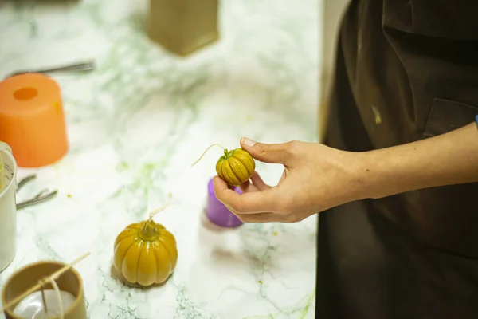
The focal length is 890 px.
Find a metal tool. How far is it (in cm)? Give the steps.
Pixel: (60, 68)
Opposite edges: (5, 76), (94, 65)
Apparent span = √((94 - 5)² + (76 - 65)²) = 90 px
True span ≈ 11.7 cm
Depth = focal length · true span / apparent span = 890 · 11.7 / 90 = 115.7 cm
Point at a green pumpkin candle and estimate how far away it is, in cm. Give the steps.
Pixel: (233, 165)
Opposite edges: (201, 155), (253, 171)
Apparent span = √((253 - 201)² + (171 - 155)²) = 54 px
True span ≈ 5.7 cm
Depth = focal length · true span / apparent span = 890 · 5.7 / 54 = 93.9 cm
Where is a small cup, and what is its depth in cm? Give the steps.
Pixel: (220, 209)
Opposite edges: (207, 186), (230, 226)
Apparent span = √((230 - 207)² + (226 - 186)²) = 46 px
True span ≈ 5.2 cm
Depth = focal length · true span / apparent span = 890 · 5.2 / 46 = 100.6 cm
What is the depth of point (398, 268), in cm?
101.9
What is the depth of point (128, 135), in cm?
109.1
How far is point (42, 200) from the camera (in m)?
0.996
